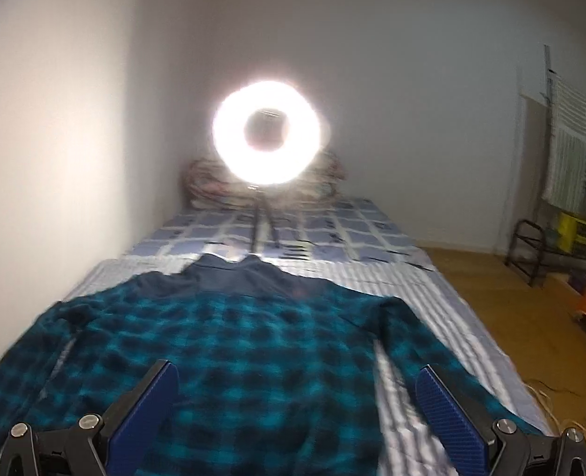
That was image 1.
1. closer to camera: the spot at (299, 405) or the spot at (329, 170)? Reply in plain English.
Pretty sure it's the spot at (299, 405).
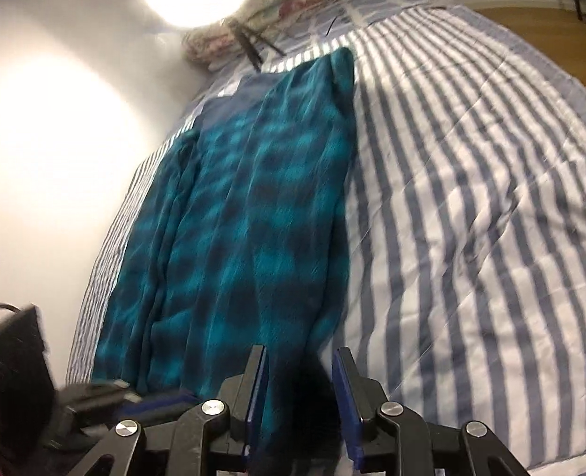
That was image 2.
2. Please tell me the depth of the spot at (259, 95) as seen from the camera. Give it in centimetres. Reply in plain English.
The spot at (259, 95) sits about 52.4 cm away.
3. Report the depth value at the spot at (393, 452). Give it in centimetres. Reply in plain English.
Maybe 5.7 cm.
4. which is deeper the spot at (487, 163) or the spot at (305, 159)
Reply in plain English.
That's the spot at (305, 159).
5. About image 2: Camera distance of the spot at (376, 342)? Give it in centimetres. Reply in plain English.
18.3 cm from the camera.
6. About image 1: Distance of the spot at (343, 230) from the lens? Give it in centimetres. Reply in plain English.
Depth: 113.0 cm.
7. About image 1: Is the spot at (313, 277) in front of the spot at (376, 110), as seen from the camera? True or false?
True
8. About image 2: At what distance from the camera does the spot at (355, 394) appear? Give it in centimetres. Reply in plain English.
The depth is 7.9 cm.
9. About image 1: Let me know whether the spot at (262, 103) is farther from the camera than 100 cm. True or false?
False
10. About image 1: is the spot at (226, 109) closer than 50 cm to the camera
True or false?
False
